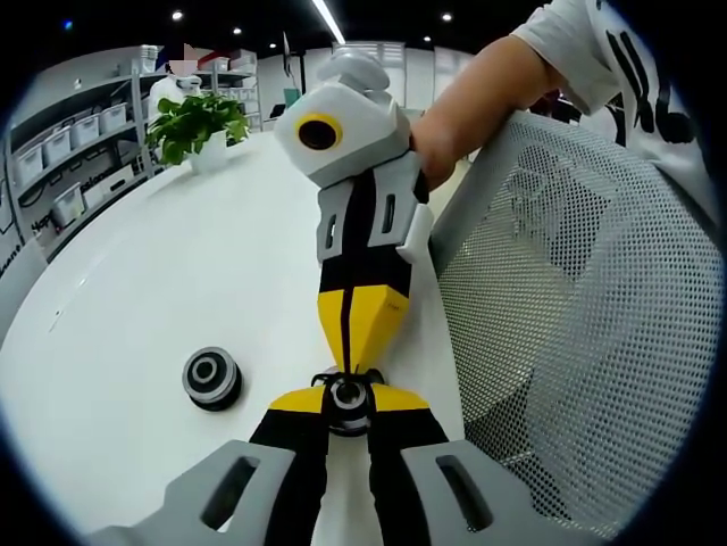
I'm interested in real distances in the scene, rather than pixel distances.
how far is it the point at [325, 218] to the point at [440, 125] ~14.9 cm.
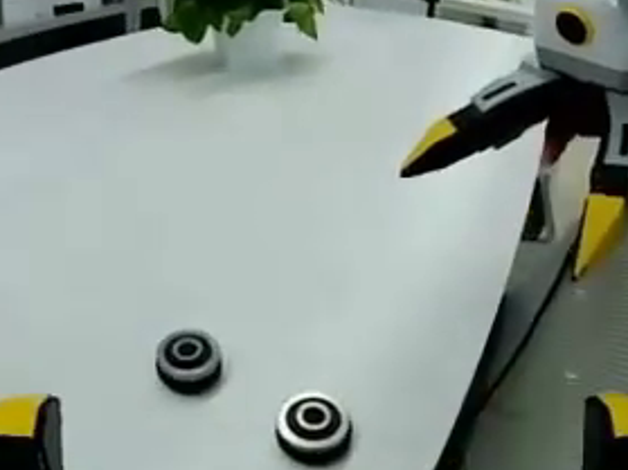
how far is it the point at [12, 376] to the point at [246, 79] ~72.1 cm.
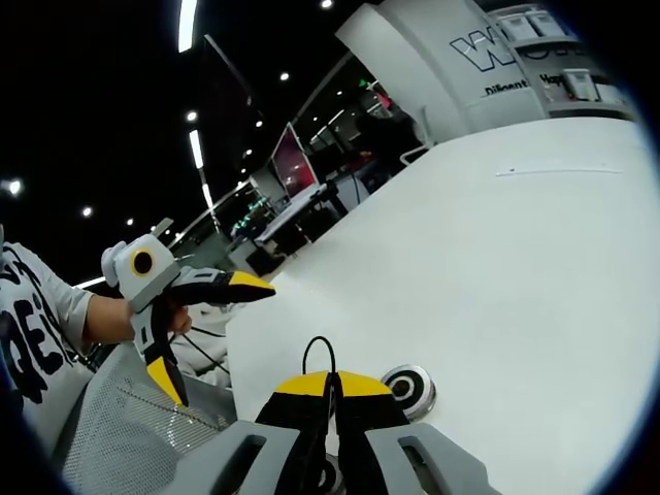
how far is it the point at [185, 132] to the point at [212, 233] ~261.9 cm.
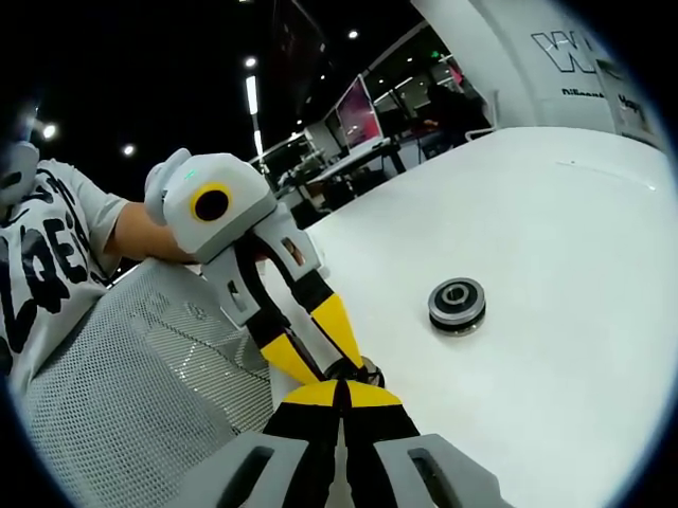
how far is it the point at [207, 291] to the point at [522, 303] ~34.5 cm.
